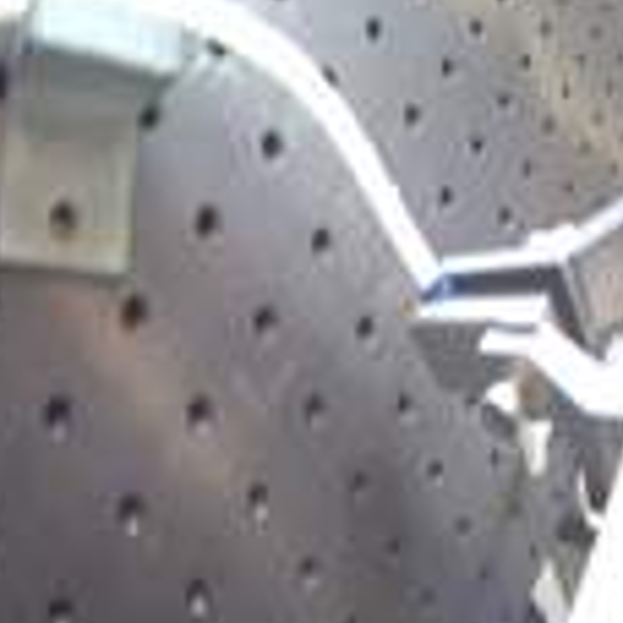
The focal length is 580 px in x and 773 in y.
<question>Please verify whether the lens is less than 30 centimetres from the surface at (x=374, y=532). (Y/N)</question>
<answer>Y</answer>
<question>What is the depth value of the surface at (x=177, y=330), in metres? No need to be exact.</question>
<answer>about 0.13 metres</answer>
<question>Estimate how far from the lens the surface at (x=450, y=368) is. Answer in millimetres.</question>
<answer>about 131 millimetres</answer>
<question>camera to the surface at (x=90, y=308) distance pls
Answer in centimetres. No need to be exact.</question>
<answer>about 12 centimetres</answer>
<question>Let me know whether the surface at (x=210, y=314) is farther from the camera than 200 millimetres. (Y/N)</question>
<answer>N</answer>
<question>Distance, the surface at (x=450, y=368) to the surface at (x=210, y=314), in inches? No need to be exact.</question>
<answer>about 2 inches</answer>
